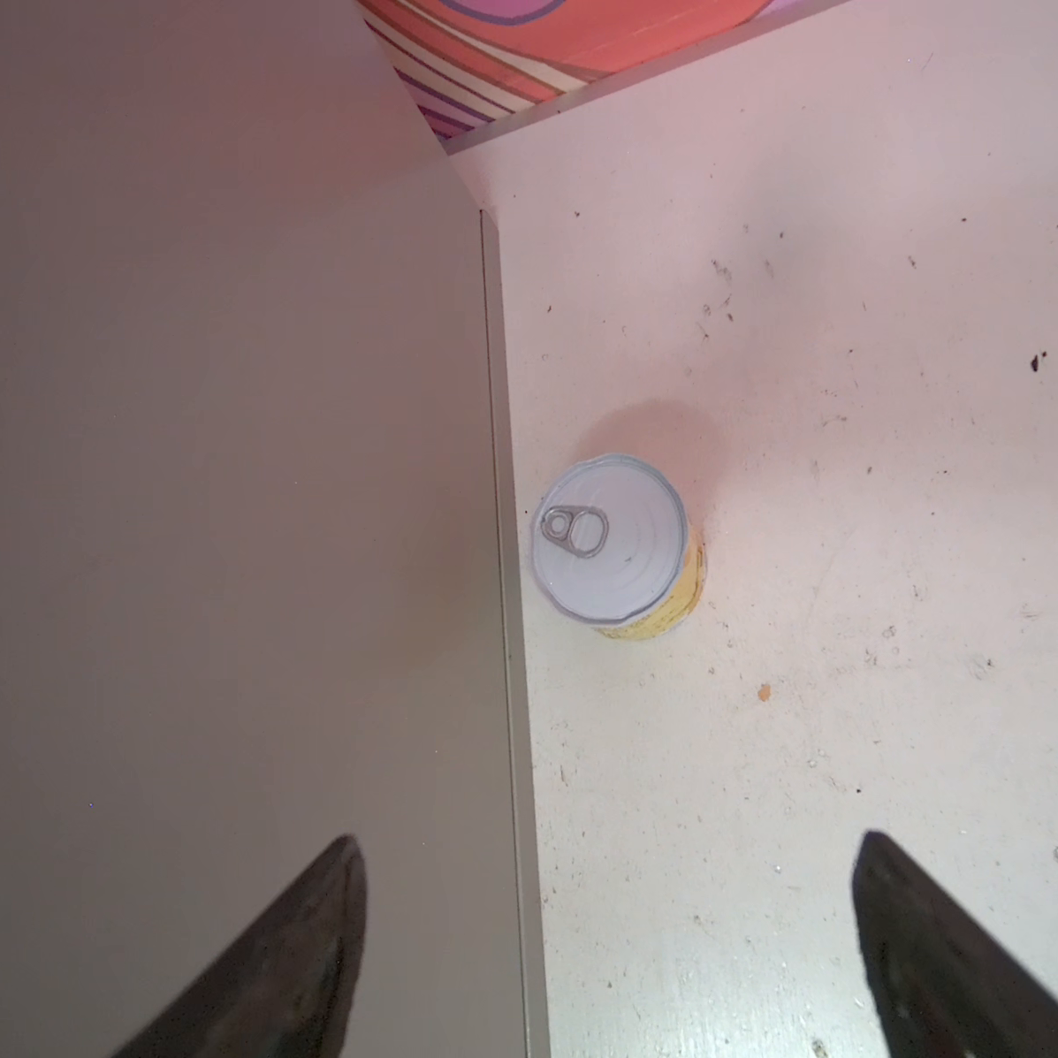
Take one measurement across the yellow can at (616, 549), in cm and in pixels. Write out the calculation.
Real span ≈ 7.5 cm
Opposite edges: (534, 579), (690, 523)
Apparent span = √((690 − 534)² + (579 − 523)²) = 166 px
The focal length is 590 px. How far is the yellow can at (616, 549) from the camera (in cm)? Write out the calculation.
Distance from the camera = focal length × real span / apparent span = 590 × 7.5 / 166 = 26.7 cm
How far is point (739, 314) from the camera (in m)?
0.341
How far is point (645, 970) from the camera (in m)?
0.274
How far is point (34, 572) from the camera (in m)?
0.117
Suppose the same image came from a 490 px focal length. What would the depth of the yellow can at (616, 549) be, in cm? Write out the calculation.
Distance from the camera = focal length × real span / apparent span = 490 × 7.5 / 166 = 22.1 cm
